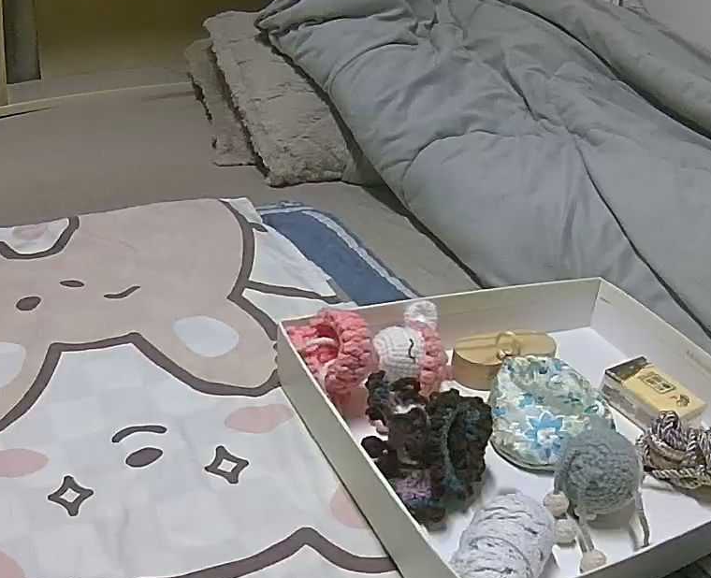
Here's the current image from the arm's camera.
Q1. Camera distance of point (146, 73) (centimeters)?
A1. 135

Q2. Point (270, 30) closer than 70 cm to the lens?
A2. No.

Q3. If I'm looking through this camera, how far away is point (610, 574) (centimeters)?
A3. 31

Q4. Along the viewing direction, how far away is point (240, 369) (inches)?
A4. 20

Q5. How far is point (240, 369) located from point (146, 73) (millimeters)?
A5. 1039

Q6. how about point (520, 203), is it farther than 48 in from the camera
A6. No.

